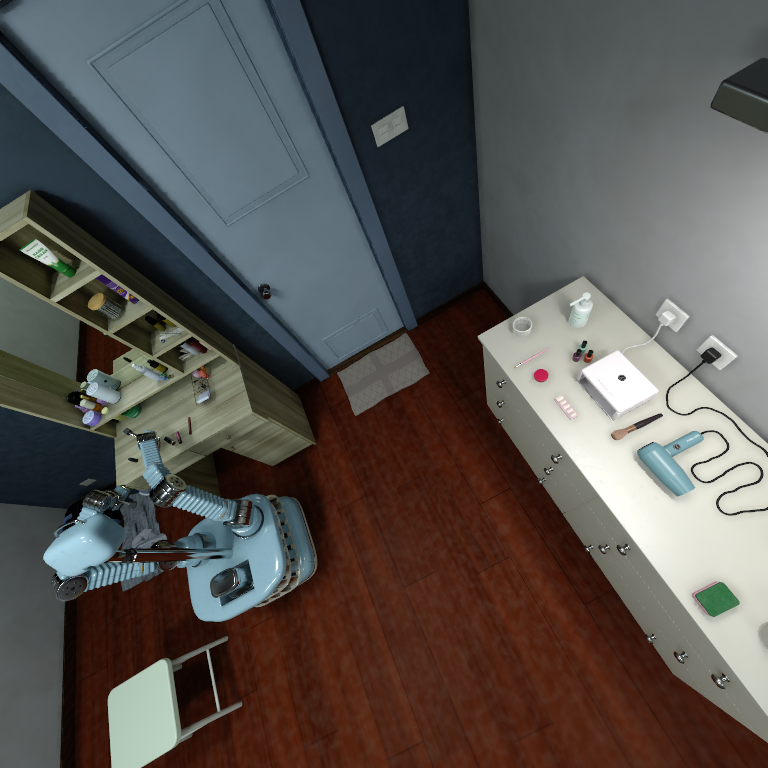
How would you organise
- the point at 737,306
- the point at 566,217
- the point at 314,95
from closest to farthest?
the point at 737,306 → the point at 314,95 → the point at 566,217

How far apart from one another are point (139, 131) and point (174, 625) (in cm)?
257.2

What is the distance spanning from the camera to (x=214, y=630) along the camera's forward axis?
2094mm

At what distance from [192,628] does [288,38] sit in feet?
9.450

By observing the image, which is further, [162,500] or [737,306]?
[162,500]

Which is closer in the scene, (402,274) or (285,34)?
(285,34)

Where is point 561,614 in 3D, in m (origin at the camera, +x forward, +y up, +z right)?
(1.670, -1.090, 0.839)

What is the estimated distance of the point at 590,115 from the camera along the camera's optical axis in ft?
3.292

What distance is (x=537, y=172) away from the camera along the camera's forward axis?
1343 mm

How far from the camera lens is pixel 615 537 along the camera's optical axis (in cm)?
120.1

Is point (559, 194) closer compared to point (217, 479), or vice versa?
point (559, 194)

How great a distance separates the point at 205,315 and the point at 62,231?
65.1 cm

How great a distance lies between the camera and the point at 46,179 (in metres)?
1.118

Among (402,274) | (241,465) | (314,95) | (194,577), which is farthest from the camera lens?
(241,465)

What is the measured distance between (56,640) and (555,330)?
3400 millimetres

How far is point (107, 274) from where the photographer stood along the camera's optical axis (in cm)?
124.6

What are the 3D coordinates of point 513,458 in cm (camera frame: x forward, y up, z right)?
(201.0, -42.4, 73.7)

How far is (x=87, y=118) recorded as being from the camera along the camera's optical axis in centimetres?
107.8

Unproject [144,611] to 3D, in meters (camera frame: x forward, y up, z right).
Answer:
(2.266, -1.459, -1.536)

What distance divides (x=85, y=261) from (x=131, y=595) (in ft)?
7.372

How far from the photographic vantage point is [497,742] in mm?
1555

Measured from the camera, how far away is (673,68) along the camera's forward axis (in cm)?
75.7

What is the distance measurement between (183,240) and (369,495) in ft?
5.331
